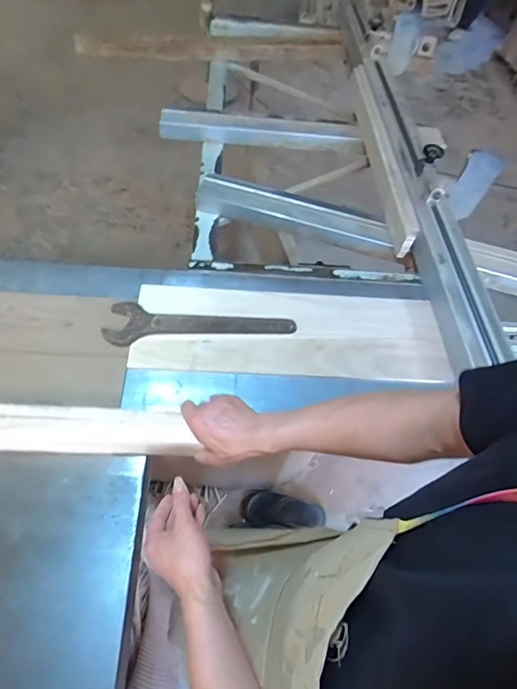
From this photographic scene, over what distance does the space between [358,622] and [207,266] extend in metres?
0.725

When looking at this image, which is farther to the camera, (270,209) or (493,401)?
(270,209)

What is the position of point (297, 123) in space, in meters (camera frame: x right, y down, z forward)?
(0.115, -0.672, 1.294)

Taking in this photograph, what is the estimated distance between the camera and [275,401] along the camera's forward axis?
0.734 meters

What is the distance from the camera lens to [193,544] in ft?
1.617

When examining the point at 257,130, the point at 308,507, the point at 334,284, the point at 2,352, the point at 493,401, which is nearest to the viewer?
the point at 493,401

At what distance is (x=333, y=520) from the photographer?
149.6cm

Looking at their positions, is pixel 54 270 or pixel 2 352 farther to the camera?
pixel 54 270

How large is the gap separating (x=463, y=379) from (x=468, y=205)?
32.40 inches

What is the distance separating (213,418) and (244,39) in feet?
5.910

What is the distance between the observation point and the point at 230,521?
1420mm

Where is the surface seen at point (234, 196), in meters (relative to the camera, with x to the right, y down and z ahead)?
(-0.063, -0.374, 1.061)

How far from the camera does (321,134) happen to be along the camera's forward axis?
1.302 metres

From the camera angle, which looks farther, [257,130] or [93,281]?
[257,130]

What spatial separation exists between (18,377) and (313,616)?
0.591 meters

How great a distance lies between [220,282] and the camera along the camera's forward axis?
0.872 meters

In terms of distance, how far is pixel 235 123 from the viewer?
4.124 feet

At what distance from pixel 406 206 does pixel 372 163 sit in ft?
1.135

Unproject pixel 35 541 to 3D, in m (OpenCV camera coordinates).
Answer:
(-0.310, 0.273, 0.555)

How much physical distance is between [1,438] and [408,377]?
68.4 centimetres

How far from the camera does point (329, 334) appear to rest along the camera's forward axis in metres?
0.821

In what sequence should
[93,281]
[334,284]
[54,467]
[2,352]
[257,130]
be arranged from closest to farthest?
[54,467] < [2,352] < [93,281] < [334,284] < [257,130]

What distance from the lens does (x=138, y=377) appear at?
0.723m
